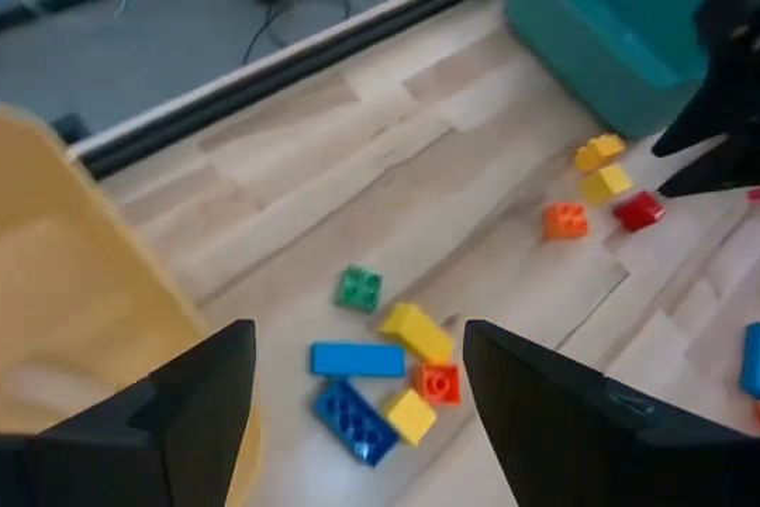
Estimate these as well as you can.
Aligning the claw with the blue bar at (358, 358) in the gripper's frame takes 2 centimeters right and 14 centimeters down.
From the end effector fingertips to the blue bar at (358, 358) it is 26 centimeters.
